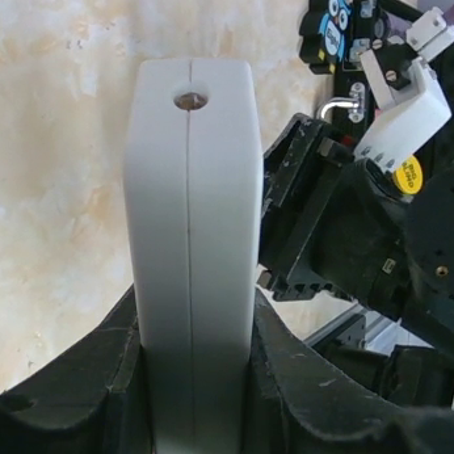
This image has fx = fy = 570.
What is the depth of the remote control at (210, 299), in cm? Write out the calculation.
Actual span ≈ 1.8 cm
Edge pixels: (135, 299), (253, 299)
Apparent span = 253 - 135 = 118 px
Depth = focal length · actual span / apparent span = 570 · 1.8 / 118 = 8.7 cm
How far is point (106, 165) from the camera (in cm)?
32.6
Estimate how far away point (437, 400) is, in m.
0.50
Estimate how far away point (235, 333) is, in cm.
9.2
